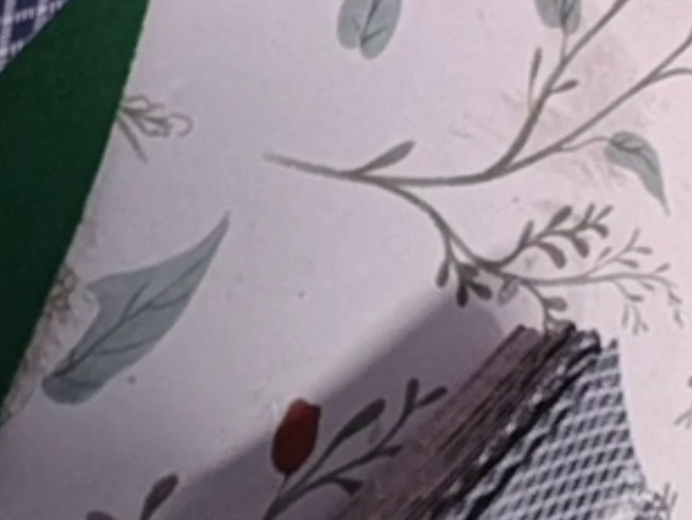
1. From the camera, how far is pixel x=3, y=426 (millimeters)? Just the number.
85
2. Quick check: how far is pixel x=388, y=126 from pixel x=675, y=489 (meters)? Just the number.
0.126
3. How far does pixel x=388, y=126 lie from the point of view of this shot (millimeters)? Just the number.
113
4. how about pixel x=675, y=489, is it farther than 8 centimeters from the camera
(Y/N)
Y
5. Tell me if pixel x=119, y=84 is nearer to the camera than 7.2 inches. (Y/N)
Y
